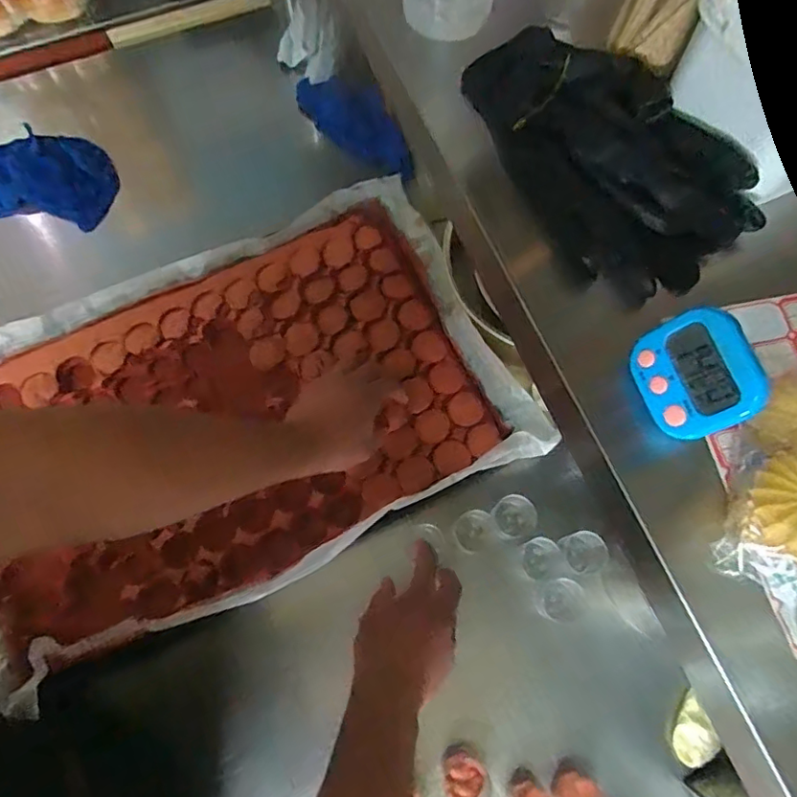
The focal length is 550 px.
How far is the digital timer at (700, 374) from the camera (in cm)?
31.9
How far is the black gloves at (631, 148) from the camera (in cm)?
39.7
